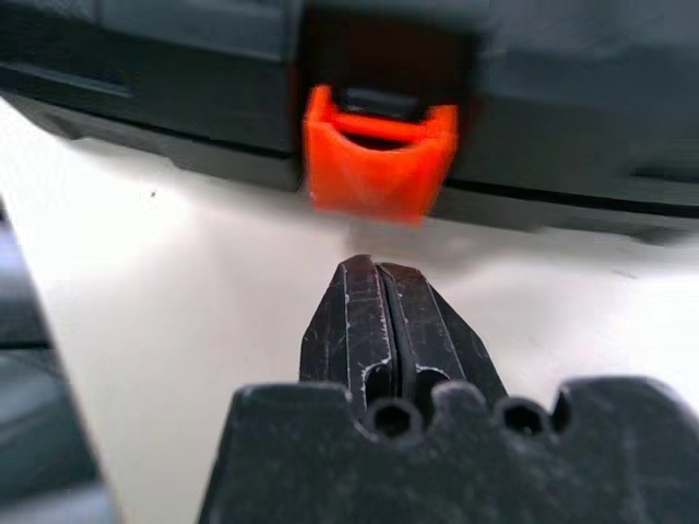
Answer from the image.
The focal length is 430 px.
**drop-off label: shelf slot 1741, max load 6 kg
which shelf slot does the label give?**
slot 1741

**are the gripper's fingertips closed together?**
Yes, the two fingertips are pressed together.

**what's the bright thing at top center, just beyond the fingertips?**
an orange latch

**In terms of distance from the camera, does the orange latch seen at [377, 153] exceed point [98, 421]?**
Nope.

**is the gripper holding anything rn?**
no, nothing in it

